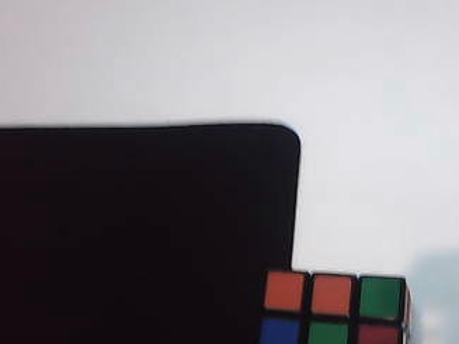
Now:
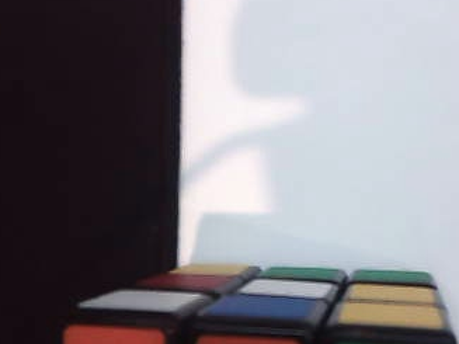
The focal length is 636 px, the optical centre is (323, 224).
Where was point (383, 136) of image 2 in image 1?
[393, 240]
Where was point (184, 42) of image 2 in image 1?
[305, 200]
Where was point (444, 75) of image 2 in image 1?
[420, 214]
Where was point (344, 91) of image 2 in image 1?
[376, 221]
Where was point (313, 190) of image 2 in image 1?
[361, 264]
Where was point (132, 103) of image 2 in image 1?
[281, 225]
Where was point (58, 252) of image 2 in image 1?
[241, 291]
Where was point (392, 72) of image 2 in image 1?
[397, 212]
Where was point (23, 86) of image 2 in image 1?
[233, 218]
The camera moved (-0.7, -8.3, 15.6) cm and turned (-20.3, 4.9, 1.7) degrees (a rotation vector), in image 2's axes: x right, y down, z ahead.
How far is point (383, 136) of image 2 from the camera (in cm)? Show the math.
In image 1: (393, 240)
Lens distortion: small
Without the rotation = (393, 240) rotated by (20.3, -4.9, -1.7) degrees = (337, 6)
Parallax in y = 6 - 136 = -130 px
Pixels from centre = 6 - 224 = -218 px
Depth = (focal length · move down - pixels from centre · move ahead) / parallax = (636 · (-8.3) - (-218) · 15.6) / (-130) = (-5278.8 - (-3400.8)) / (-130) = -1878 / (-130) = 14.4 cm
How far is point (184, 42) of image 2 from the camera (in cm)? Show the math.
In image 1: (305, 200)
Lens distortion: small
Without the rotation = (305, 200) rotated by (20.3, -4.9, -1.7) degrees = (242, -39)
Parallax in y = -39 - 42 = -81 px
Pixels from centre = -39 - 224 = -263 px
Depth = (focal length · move down - pixels from centre · move ahead) / parallax = (636 · (-8.3) - (-263) · 15.6) / (-81) = (-5278.8 - (-4102.8)) / (-81) = -1176 / (-81) = 14.5 cm
